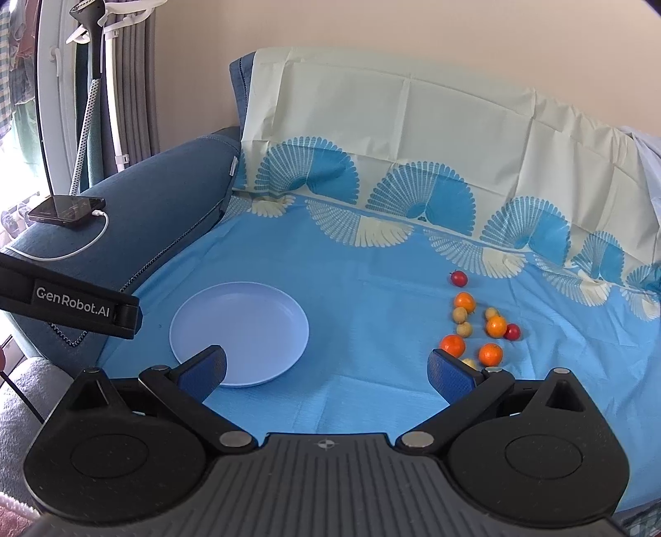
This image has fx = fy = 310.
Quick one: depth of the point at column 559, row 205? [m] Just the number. 0.603
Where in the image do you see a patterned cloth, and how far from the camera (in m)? column 372, row 264, 0.596m
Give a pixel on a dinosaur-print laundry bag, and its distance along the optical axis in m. Not in frame.
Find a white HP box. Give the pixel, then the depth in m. White HP box not found.
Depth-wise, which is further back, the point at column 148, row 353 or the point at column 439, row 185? point at column 439, row 185
